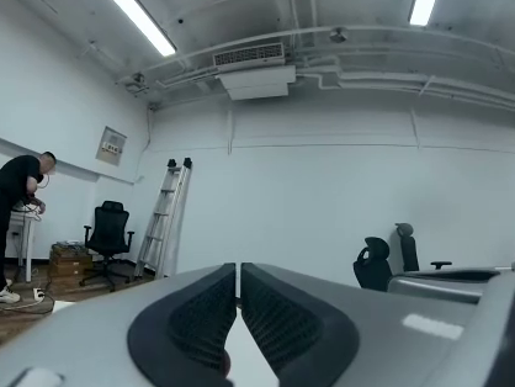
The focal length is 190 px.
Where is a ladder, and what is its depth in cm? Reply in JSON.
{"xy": [157, 254], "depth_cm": 228.5}
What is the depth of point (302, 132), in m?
2.215
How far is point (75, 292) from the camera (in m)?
1.348
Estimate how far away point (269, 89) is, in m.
2.141
